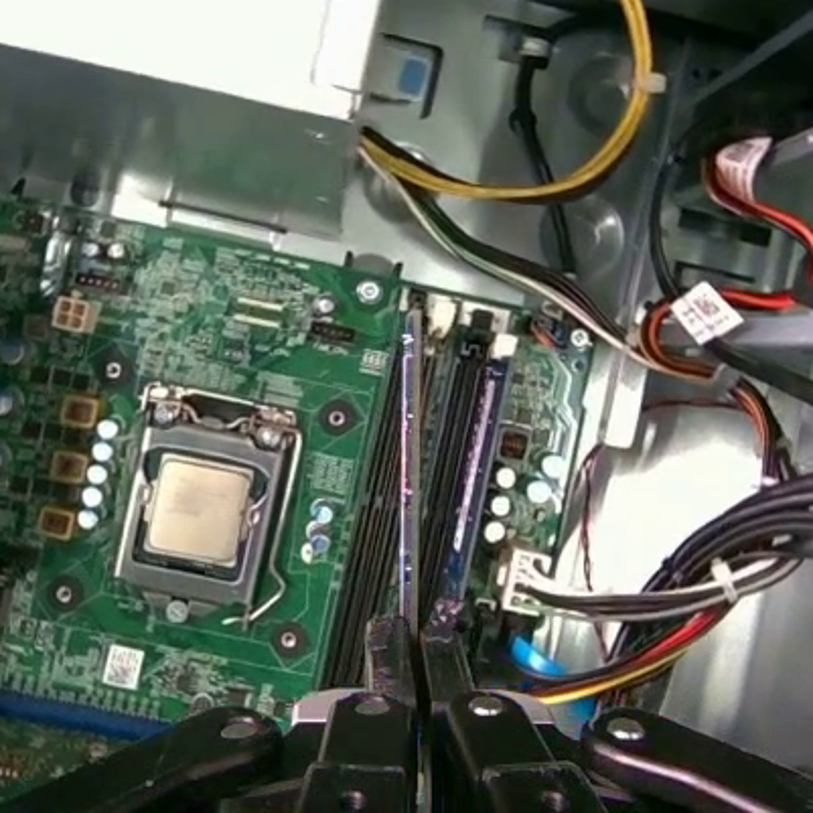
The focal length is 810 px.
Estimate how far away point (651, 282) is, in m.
0.279
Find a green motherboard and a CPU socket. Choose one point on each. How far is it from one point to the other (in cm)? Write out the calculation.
Green motherboard: pixel (31, 341), depth ≈ 26.2 cm
CPU socket: pixel (219, 457), depth ≈ 26.0 cm
Gap in the image plane ≈ 7.3 cm
Depth gap = 26.2 - 26.0 = 0.2 cm
Total distance = √(gap in the image plane² + depth gap²) = √(7.3² + 0.2²) = 7.3 cm
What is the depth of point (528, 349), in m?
0.272
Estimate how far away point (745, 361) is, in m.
0.208
